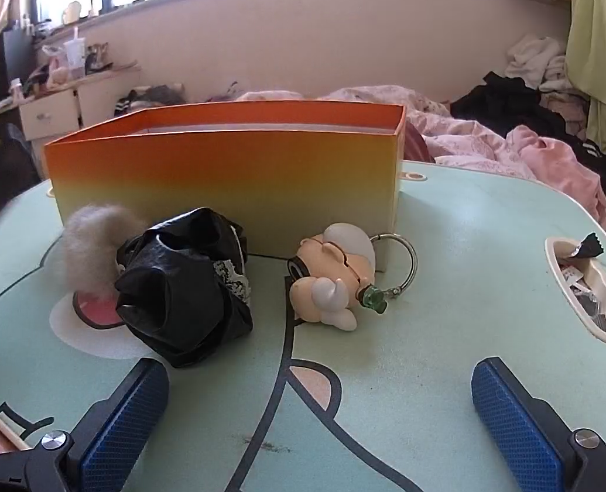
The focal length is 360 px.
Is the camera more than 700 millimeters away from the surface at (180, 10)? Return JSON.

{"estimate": true}

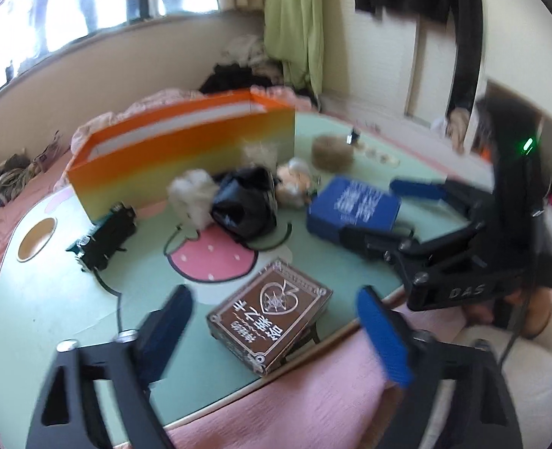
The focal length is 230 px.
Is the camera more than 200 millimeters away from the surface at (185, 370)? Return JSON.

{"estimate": false}

